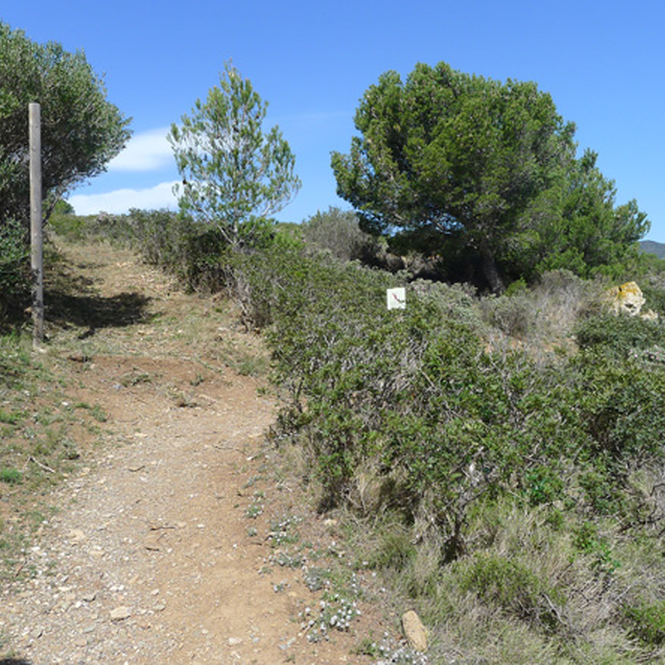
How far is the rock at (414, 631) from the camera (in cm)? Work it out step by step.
Edge pixels: (406, 611), (424, 651)
Real span ~ 26.4 cm
Span in pixels = sqrt((424 - 406)**2 + (651 - 611)**2) = 44 px
Focal length ~ 570 px
Distance from the camera = focal length * real span / span in pixels = 570 * 26.4 / 44 = 342.0 cm
